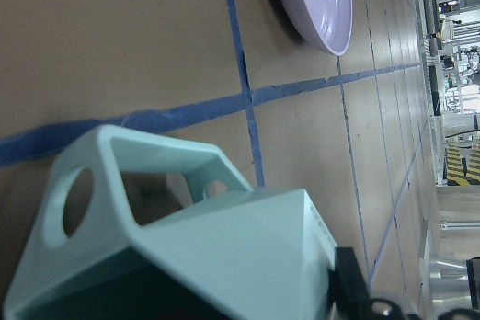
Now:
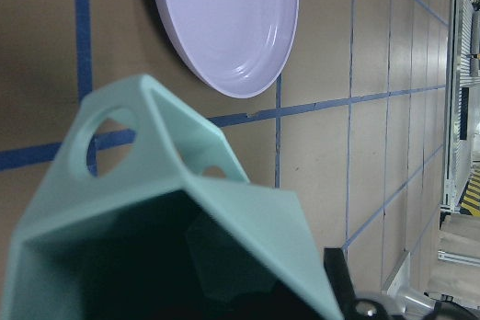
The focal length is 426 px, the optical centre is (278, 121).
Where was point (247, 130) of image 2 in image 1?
[328, 95]
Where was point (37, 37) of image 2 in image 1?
out of view
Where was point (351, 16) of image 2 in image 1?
out of view
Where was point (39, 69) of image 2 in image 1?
[215, 24]
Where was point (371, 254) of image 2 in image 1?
[407, 222]
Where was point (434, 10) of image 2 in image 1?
out of view
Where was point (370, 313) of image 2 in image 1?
on the gripper
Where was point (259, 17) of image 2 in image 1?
out of view
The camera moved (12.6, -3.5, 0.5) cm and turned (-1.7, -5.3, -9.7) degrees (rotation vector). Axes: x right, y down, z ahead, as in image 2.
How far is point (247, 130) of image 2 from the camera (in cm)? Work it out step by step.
Match in image 1: (328, 95)
Lens distortion: small
Without the rotation = (328, 95) rotated by (1.7, 5.3, 9.7) degrees = (373, 94)
Shift in x = 373 - 247 = 126 px
Pixels from centre = 373 - 278 = 95 px
Depth = (focal length * move right - pixels from centre * move ahead) / shift = (426 * 12.6 - 95 * 0.5) / 126 = (5367.6 - 47.5) / 126 = 5320.1 / 126 = 42.2 cm
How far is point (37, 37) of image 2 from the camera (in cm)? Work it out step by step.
Match in image 1: out of view, so can't triangulate
Depth ≈ 22.6 cm
